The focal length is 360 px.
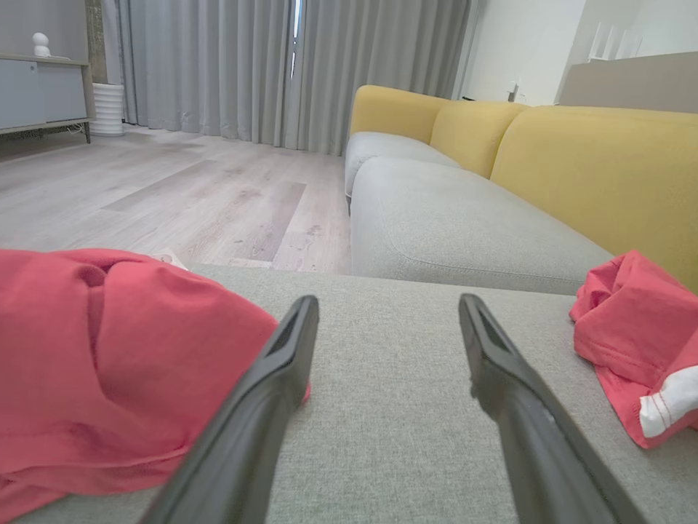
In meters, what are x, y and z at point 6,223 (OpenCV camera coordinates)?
(-1.159, -0.132, 1.277)

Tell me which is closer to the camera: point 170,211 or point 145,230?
point 145,230

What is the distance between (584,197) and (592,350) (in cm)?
85.4

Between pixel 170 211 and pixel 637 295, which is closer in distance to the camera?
pixel 637 295

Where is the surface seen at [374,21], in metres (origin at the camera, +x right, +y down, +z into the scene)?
(0.227, -2.102, 3.144)

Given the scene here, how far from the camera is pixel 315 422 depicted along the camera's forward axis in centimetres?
20.9

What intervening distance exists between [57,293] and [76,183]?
2.015 metres

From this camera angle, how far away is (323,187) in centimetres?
233.3

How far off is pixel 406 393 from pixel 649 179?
2.850ft

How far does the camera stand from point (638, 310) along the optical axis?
0.253 m

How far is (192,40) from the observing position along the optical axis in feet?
10.570

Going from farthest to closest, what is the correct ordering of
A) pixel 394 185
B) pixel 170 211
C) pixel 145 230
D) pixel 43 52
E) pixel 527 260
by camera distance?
pixel 43 52 → pixel 170 211 → pixel 145 230 → pixel 394 185 → pixel 527 260

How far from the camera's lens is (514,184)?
53.85 inches

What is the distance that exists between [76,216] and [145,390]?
157.1cm

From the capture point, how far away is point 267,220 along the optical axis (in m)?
1.642

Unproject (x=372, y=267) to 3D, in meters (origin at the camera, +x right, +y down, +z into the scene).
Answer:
(0.046, 0.011, 0.681)

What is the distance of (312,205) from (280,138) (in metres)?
1.880

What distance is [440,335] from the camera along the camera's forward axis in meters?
0.306

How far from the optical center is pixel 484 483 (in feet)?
0.589

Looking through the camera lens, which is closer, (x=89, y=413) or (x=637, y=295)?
(x=89, y=413)

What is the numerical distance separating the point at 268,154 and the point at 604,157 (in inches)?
104.34

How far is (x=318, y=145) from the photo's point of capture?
3.546 m

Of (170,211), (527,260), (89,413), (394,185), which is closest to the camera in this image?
(89,413)
